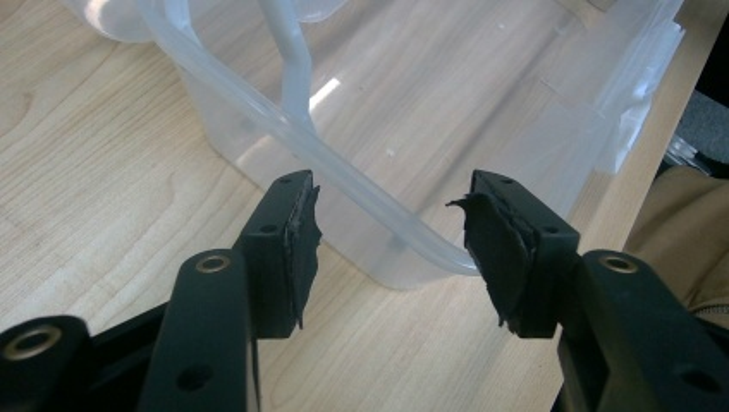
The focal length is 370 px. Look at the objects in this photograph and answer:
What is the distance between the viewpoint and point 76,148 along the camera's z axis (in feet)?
0.698

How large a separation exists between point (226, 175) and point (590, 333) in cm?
20.3

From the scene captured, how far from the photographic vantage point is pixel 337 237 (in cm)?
21.9

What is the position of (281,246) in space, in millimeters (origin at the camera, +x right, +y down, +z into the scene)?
(-18, 8, 79)

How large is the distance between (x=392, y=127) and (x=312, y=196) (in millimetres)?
163

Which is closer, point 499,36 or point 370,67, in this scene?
point 370,67

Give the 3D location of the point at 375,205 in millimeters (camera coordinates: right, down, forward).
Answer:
(4, 0, 131)

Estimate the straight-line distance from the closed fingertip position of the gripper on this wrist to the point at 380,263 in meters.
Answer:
0.104

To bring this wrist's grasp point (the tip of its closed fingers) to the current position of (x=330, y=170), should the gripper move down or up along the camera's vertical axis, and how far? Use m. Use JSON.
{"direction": "up", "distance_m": 0.020}

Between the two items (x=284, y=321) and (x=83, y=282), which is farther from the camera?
(x=83, y=282)

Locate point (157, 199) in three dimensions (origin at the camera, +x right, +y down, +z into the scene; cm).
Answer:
(-11.8, -0.4, 21.2)

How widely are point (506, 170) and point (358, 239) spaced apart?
0.124 metres

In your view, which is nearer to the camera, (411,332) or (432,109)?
(411,332)

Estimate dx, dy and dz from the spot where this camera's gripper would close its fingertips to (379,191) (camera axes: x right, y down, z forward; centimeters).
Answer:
(-0.5, -1.3, 1.6)

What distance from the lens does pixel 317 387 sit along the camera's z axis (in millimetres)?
196

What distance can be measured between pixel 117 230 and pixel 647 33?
0.302 meters

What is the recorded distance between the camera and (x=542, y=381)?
0.221 meters

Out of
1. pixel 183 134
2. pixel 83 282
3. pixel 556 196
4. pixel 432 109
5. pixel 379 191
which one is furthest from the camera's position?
pixel 432 109

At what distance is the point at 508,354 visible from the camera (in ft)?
0.730

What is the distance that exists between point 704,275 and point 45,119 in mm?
450

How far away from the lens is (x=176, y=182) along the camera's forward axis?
0.712 feet

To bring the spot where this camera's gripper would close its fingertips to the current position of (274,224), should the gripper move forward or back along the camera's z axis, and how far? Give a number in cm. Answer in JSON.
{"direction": "back", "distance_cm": 3.1}

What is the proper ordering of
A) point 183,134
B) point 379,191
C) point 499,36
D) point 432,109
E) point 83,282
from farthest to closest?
point 499,36, point 432,109, point 183,134, point 83,282, point 379,191

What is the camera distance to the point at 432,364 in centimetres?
21.2

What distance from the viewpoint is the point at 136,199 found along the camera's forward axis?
0.210m

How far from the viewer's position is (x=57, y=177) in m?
0.206

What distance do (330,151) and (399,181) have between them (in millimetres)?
120
